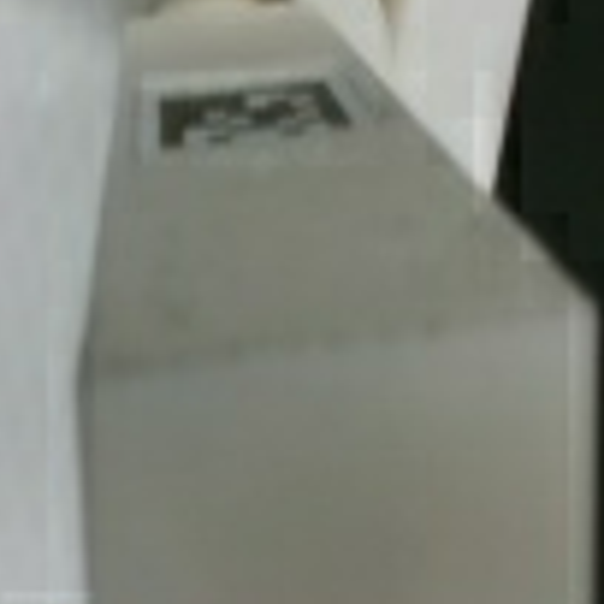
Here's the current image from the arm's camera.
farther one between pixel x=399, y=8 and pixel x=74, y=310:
Pixel x=74, y=310.
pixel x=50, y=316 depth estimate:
19 cm.
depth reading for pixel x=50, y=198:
18 cm.
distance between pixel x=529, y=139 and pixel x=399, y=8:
5 cm.
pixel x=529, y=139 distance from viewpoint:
20 cm.
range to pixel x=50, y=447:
19 cm.
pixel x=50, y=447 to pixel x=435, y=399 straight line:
13 cm.
